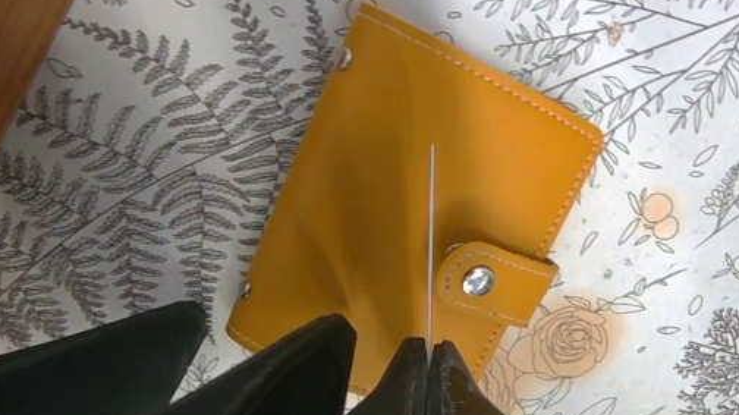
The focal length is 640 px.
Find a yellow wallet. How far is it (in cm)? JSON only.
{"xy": [412, 98], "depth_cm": 17.3}
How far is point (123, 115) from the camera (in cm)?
18.2
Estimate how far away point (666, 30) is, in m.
0.189
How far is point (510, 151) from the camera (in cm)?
18.0
